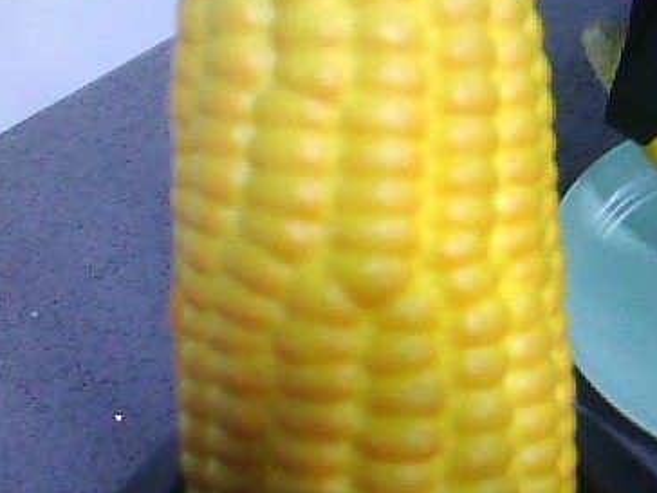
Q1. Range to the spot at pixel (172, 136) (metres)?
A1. 0.550 metres

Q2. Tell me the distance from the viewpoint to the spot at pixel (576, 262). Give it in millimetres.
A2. 404 millimetres

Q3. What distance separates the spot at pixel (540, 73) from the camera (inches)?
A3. 3.8 inches

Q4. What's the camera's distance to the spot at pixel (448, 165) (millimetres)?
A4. 86 millimetres

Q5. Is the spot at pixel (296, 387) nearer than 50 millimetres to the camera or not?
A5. No

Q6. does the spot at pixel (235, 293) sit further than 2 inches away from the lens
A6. Yes

